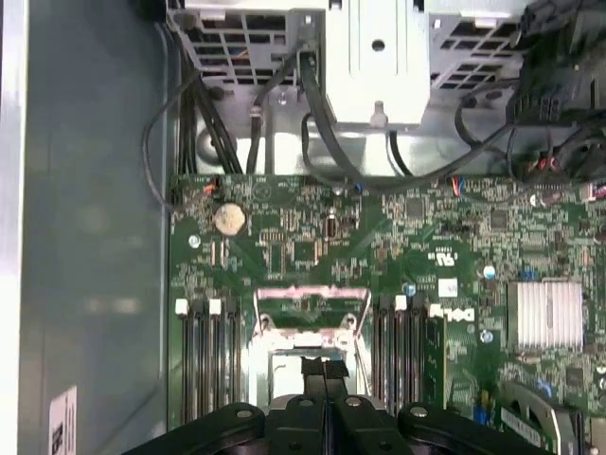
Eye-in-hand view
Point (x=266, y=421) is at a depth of 10.5 cm.
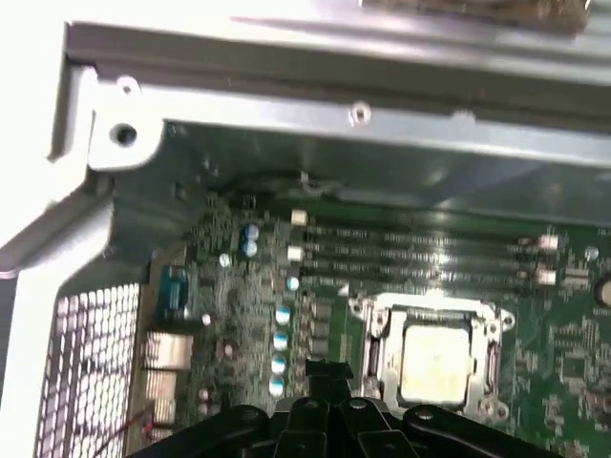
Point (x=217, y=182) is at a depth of 18.8 cm.
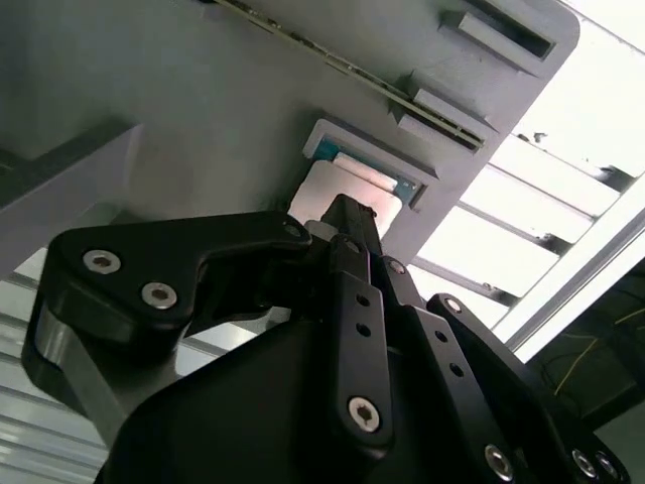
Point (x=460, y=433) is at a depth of 6.7 cm.
